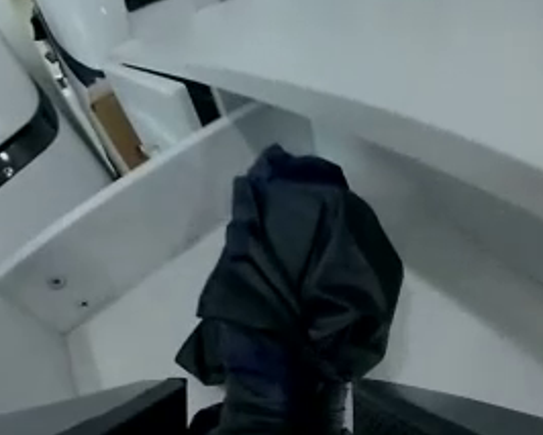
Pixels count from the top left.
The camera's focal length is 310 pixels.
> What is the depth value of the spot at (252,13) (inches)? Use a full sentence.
The spot at (252,13) lies at roughly 13.6 in from the camera.
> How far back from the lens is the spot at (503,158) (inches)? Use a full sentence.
The camera sees the spot at (503,158) at a depth of 3.0 in.
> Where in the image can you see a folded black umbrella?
(292,317)
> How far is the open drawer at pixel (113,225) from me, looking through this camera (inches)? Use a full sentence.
From where the picture was taken, the open drawer at pixel (113,225) is about 8.7 in away.
